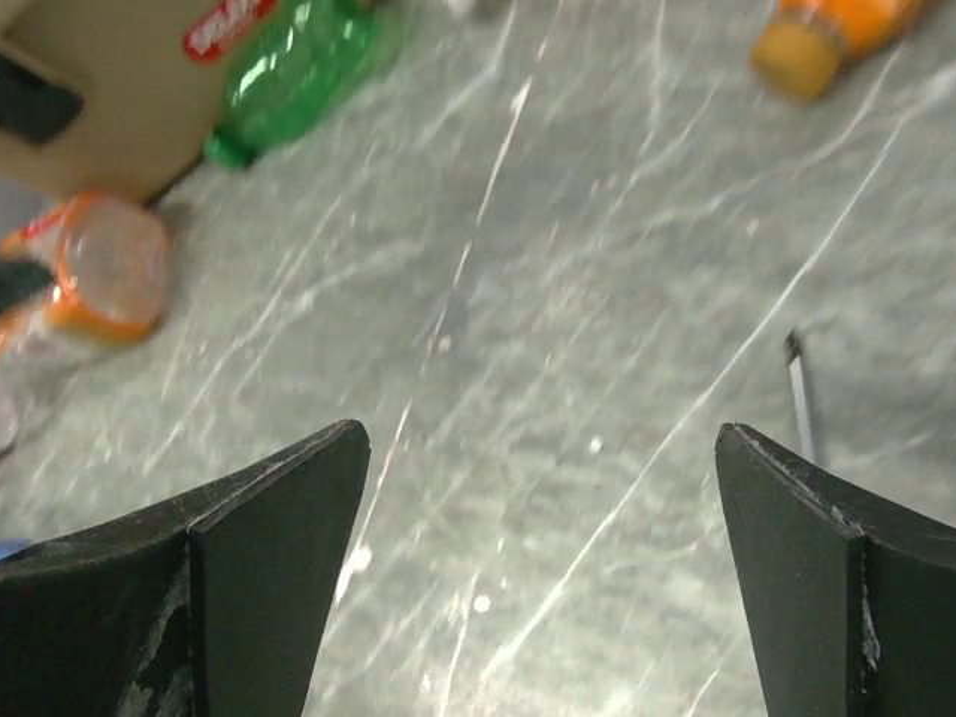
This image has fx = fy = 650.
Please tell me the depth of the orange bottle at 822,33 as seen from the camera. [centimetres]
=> 29.5
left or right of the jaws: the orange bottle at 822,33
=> right
